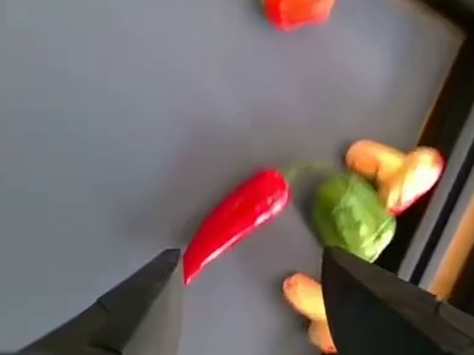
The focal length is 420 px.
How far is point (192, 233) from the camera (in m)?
0.162
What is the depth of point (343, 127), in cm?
17.0
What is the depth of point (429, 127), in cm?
17.8
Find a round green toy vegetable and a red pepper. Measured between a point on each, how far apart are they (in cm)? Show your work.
Round green toy vegetable: pixel (355, 224), depth: about 15.5 cm
Red pepper: pixel (258, 199), depth: about 15.5 cm
Offset in the image plane: about 3.8 cm
Depth offset = 15.5 - 15.5 = 0.0 cm
Distance = sqrt(offset in the image plane^2 + depth offset^2) = sqrt(3.8^2 + 0.0^2) = 3.8 cm
